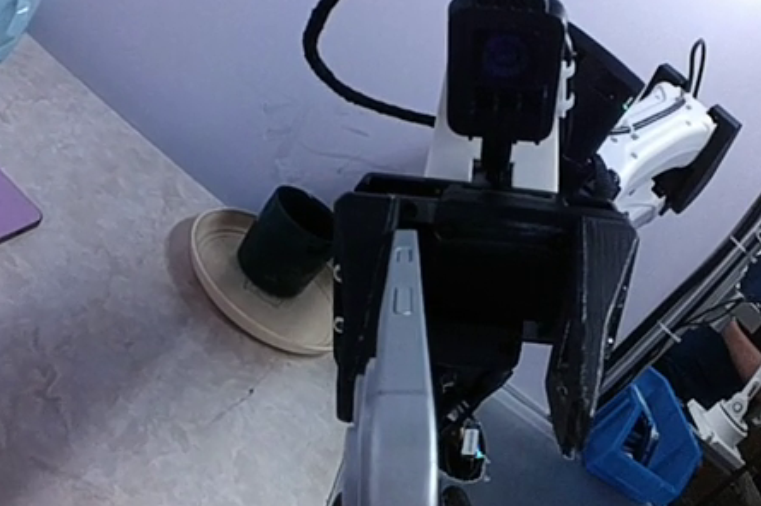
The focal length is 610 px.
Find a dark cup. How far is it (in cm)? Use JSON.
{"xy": [283, 253], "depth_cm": 58.6}
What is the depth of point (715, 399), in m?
1.270
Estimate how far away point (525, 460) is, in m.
0.666
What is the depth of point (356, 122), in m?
0.739
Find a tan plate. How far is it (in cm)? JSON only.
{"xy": [294, 323], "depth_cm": 59.6}
